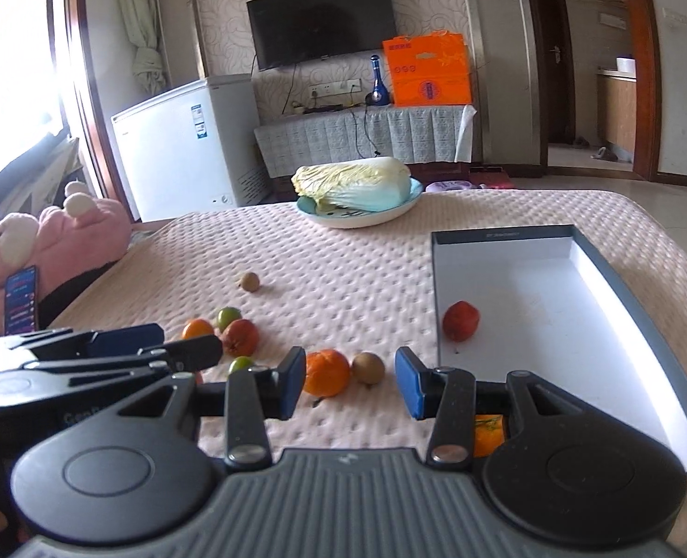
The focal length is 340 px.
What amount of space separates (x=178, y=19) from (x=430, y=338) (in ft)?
9.190

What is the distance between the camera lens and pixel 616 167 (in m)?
1.974

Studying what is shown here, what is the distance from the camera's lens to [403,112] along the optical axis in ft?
5.220

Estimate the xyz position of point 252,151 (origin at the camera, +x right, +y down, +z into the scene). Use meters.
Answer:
(-0.573, -0.795, 2.006)

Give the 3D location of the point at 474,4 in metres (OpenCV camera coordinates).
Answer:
(0.771, -1.624, 1.451)

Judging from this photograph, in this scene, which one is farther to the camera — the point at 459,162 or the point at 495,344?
the point at 459,162

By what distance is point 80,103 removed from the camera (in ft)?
5.268

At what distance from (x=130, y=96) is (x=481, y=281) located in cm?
269.5

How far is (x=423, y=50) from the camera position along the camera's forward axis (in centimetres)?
137.8

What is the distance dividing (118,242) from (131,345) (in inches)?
17.56

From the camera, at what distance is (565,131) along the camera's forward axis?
2.662m

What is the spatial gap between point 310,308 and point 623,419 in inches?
11.98

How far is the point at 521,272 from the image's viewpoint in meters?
0.333

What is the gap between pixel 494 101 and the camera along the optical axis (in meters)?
1.753

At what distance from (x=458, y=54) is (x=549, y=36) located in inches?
81.31

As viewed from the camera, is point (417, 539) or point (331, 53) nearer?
point (417, 539)

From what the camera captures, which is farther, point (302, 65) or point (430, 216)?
point (302, 65)

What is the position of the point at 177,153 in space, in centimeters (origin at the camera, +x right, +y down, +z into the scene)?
(-97.3, -72.9, 176.0)

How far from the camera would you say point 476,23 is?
151.3 cm

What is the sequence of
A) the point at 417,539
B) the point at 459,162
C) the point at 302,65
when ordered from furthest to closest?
the point at 302,65
the point at 459,162
the point at 417,539

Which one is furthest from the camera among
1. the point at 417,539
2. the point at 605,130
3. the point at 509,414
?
the point at 605,130

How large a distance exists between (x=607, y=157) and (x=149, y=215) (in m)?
3.678

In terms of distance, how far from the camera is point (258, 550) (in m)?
0.035
